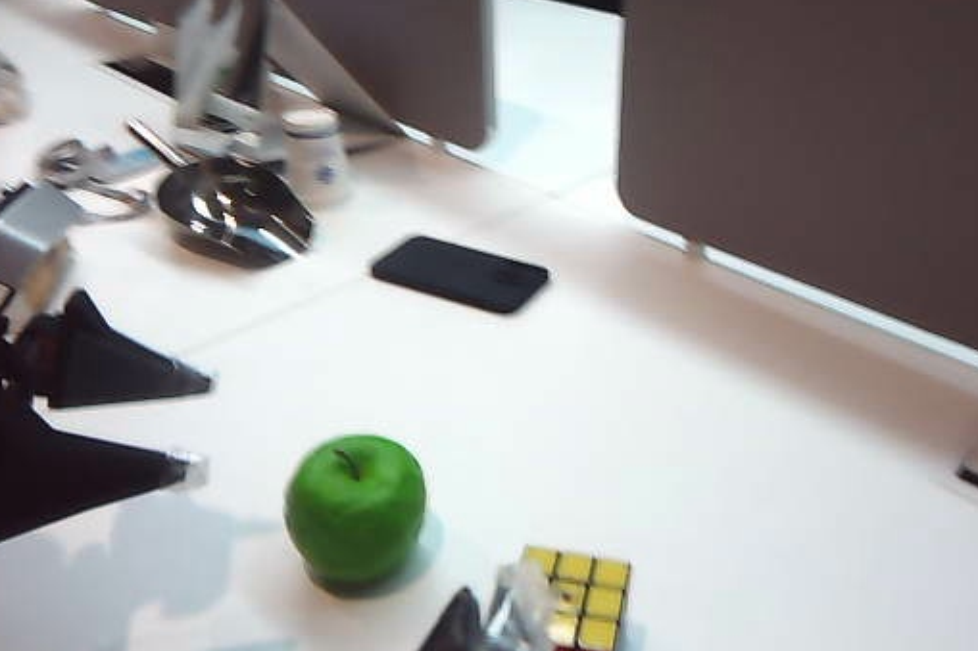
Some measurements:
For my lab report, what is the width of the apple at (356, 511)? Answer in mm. 78 mm.
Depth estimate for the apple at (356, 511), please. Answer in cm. 47.9 cm.
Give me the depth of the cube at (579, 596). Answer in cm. 43.8 cm.
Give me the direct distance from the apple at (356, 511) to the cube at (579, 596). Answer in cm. 13.2 cm.
